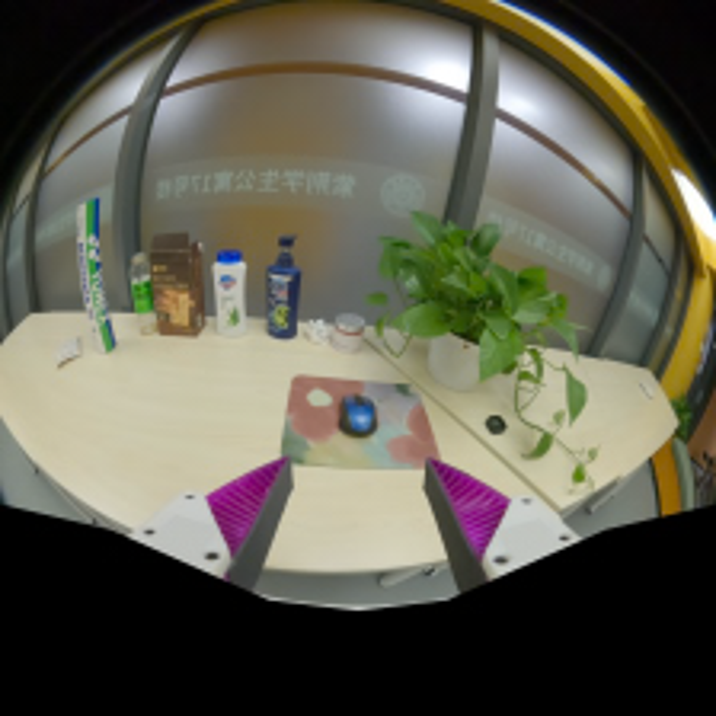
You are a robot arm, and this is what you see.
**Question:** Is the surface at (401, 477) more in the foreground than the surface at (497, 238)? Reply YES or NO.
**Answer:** YES

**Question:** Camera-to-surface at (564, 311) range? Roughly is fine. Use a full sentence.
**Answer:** From the look of it, the surface at (564, 311) is 442 millimetres from the camera.

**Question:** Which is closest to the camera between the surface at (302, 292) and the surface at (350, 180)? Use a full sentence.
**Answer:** From the camera's viewpoint, the closer of the surface at (302, 292) and the surface at (350, 180) is the surface at (350, 180).

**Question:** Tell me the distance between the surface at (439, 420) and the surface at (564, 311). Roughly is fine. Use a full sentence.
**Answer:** The vector from the surface at (439, 420) to the surface at (564, 311) has a length of 340 millimetres.

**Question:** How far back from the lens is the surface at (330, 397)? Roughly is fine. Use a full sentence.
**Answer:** The distance between the camera and the surface at (330, 397) comes out to 512 millimetres.

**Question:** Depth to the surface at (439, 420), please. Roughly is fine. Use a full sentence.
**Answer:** From the viewpoint of this photo, the surface at (439, 420) is 511 millimetres away.

